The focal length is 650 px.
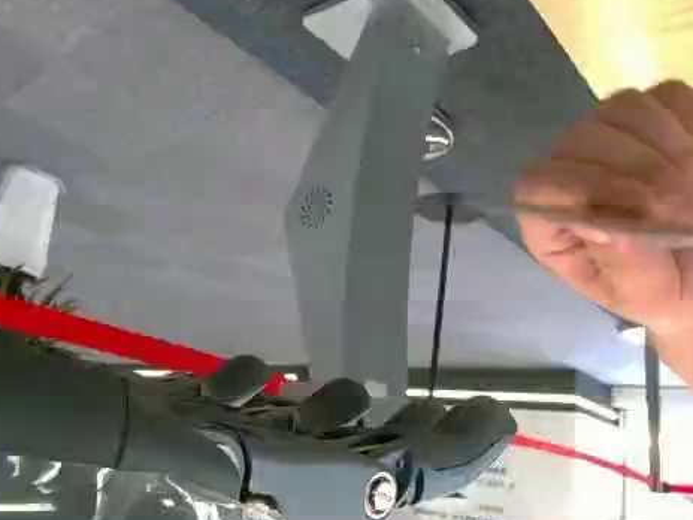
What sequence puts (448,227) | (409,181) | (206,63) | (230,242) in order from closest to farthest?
(409,181), (206,63), (448,227), (230,242)

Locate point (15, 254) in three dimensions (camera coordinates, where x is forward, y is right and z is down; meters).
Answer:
(2.573, -1.347, -0.022)

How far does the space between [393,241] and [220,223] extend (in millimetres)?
1855

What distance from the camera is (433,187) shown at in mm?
2408

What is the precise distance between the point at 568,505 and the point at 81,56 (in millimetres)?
4757

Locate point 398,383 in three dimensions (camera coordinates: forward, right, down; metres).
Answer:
(1.259, 0.098, 0.239)

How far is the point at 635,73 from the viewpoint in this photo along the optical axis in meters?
0.411

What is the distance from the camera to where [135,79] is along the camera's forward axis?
1935 mm

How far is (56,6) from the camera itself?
163.6cm

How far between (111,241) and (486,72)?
246.8 cm

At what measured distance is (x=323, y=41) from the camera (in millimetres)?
1632

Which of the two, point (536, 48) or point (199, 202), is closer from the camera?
point (536, 48)

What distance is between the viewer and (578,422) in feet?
17.442

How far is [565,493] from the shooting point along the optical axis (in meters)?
5.084

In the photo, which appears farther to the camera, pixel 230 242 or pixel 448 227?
pixel 230 242

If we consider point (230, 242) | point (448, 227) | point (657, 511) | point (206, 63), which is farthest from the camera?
point (657, 511)

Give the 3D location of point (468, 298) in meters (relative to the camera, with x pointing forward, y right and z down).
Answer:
(3.761, 0.696, 0.219)

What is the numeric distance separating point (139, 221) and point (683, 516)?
4.969 metres

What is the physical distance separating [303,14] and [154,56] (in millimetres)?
507

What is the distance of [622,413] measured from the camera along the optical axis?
5.661 m

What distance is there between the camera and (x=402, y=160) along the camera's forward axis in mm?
1384

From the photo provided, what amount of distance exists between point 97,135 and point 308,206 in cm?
131.5

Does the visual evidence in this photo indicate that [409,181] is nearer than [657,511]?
Yes
